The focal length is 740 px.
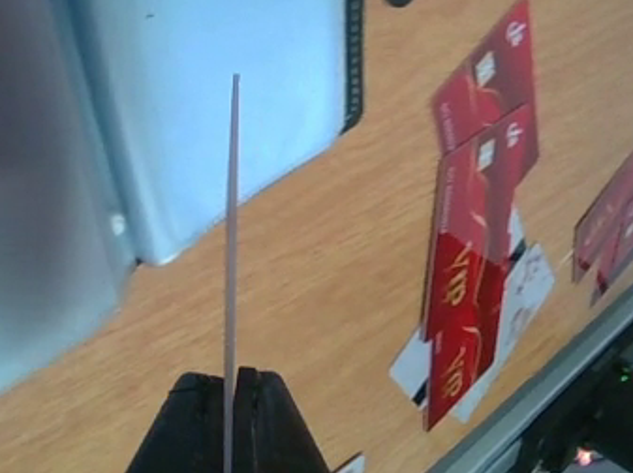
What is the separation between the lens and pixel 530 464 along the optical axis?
0.481 metres

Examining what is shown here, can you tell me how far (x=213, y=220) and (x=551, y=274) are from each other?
0.266 metres

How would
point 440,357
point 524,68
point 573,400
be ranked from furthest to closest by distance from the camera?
point 573,400
point 440,357
point 524,68

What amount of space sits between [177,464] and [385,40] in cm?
14.7

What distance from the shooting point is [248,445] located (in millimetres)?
77

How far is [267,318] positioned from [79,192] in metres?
0.093

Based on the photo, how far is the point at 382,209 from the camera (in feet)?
0.760

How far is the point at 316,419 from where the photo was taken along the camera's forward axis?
0.261m

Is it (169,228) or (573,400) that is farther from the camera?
(573,400)

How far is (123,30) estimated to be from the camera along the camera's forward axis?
4.69 inches

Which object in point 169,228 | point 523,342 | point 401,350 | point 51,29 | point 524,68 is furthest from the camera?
point 523,342

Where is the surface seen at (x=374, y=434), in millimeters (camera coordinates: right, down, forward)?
(22, 77, 306)

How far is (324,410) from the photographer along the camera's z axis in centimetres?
26.3

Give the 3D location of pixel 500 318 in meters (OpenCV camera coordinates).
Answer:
(0.083, 0.036, 0.356)

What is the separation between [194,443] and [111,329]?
96 millimetres

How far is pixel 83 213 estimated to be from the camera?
0.129 metres

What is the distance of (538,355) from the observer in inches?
17.17

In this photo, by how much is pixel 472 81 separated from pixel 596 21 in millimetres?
87

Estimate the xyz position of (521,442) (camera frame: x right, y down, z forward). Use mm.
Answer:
(120, 121, 472)

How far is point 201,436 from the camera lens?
0.078 meters

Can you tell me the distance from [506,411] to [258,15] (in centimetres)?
34.1

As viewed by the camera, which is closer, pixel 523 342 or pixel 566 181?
pixel 566 181

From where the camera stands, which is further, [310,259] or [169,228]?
[310,259]
